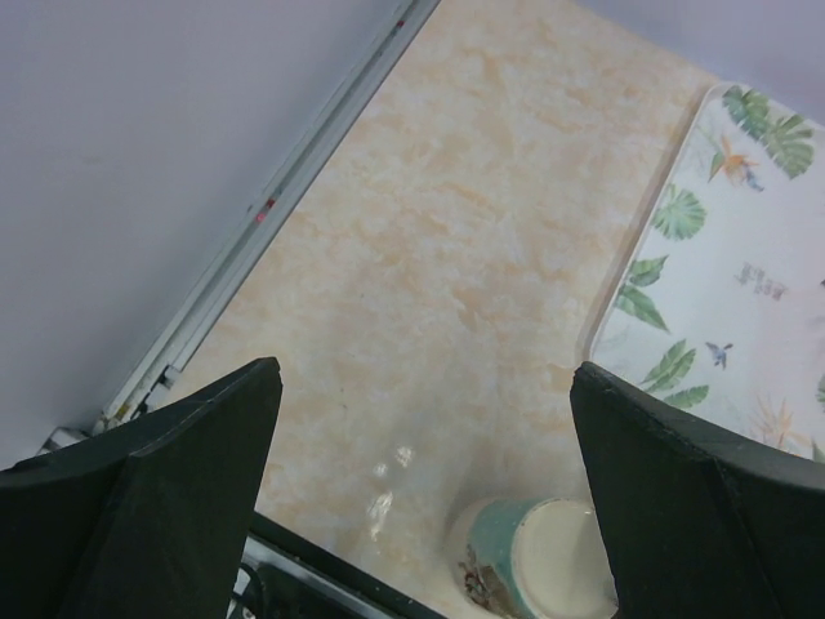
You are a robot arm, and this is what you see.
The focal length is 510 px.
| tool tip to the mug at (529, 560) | 8.0 inches. |
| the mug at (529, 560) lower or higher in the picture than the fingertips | Lower. |
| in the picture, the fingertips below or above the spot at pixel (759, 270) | Below. |
